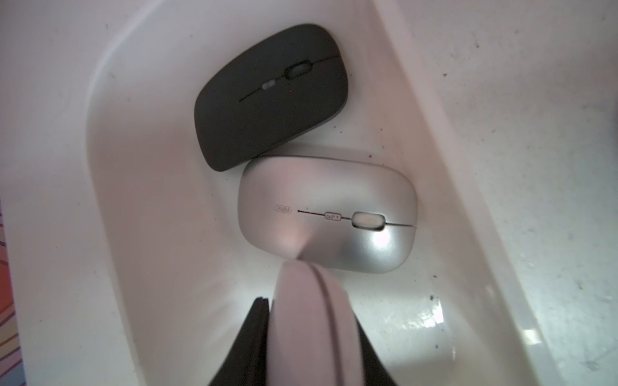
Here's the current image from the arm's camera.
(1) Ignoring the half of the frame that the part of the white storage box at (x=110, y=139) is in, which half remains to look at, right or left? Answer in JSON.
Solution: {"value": "right"}
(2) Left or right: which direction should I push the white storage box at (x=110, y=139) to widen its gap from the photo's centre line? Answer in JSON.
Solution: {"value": "left"}
